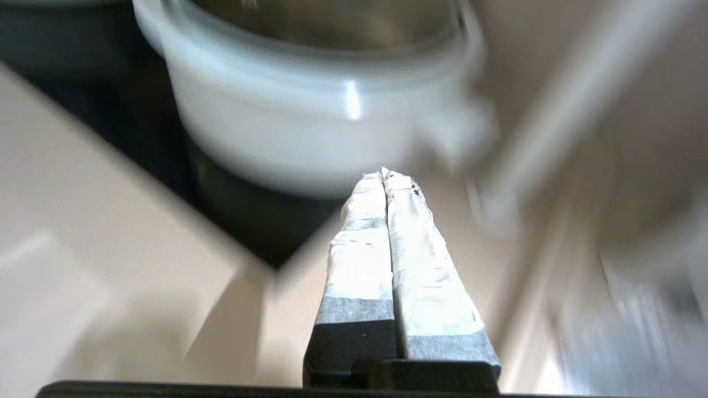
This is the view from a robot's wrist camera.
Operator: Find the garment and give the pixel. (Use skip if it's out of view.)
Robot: skip
